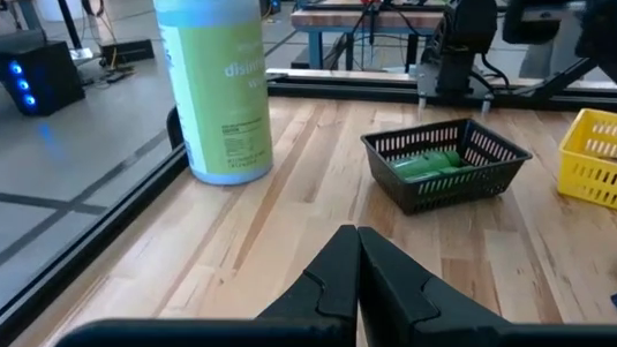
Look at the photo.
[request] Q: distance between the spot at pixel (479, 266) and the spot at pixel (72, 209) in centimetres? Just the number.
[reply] 225
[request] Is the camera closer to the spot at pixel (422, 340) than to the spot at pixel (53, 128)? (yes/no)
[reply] yes
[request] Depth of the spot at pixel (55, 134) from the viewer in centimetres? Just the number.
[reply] 296
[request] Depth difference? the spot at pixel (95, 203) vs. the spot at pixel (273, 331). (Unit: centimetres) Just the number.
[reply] 206
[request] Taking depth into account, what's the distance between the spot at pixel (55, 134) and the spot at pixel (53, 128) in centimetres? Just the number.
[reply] 14
